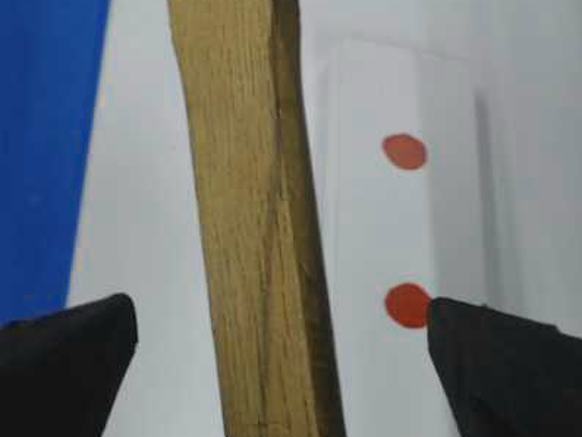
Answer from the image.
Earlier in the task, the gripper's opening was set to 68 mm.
Determine whether the surface at column 82, row 338 is positioned farther from the camera than the surface at column 399, row 436. Reply YES or NO. Answer: NO
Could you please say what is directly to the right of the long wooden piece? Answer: A white rectangular object with two red dots is directly to the right of the wooden piece.
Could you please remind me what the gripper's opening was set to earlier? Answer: 68 mm
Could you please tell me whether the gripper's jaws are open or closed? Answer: The gripper's jaws are open.
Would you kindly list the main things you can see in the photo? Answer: I can see a long piece of wood, a white rectangular object with two red dots, a blue area at the left edge, a white surface and two dark gripper jaws.
Compute the depth of the point at column 254, row 264 in camera coordinates. Answer: 134 mm from the camera.
